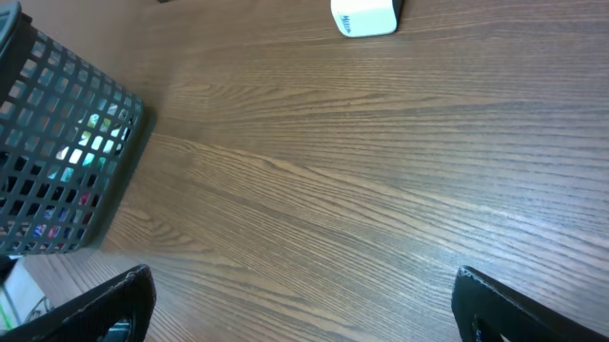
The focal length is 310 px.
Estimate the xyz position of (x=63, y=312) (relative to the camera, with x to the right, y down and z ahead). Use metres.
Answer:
(-0.051, 0.030, 0.065)

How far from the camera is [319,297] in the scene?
370 mm

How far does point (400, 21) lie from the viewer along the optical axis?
0.439m

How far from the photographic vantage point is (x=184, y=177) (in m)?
0.574

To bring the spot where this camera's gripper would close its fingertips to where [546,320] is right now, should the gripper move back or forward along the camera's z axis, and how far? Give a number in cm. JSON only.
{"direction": "back", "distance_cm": 3.3}

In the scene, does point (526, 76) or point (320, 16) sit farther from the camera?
point (320, 16)

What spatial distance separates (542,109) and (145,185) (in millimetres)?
660

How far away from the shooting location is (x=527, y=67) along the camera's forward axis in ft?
1.091

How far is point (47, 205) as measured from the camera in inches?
20.98

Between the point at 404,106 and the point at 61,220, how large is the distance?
617 millimetres

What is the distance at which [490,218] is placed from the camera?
1.004 feet

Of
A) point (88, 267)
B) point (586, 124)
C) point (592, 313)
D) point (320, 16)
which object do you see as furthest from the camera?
point (88, 267)

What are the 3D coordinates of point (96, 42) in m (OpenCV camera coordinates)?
(-0.711, -0.442, 1.059)

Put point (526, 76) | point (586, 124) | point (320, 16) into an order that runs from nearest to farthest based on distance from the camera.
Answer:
point (586, 124), point (526, 76), point (320, 16)

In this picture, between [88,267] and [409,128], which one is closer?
[409,128]

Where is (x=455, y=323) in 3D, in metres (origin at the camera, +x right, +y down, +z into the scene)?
(0.147, 0.148, 0.293)

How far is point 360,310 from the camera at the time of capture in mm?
341

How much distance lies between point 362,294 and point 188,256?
29.8 centimetres

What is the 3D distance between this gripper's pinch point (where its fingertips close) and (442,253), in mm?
272

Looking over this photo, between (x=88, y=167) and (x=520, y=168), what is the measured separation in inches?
26.68

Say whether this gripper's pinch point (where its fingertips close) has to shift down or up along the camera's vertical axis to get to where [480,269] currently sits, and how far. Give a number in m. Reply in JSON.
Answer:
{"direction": "down", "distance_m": 0.062}

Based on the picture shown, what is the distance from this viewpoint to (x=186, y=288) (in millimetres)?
485

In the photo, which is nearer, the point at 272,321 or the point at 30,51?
the point at 272,321

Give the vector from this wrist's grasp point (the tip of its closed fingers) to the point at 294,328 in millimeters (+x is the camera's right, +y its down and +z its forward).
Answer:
(-8, 159, 279)

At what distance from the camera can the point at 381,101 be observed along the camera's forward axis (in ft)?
1.354

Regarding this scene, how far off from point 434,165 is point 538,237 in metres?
0.117

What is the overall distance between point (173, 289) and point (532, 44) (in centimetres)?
59.2
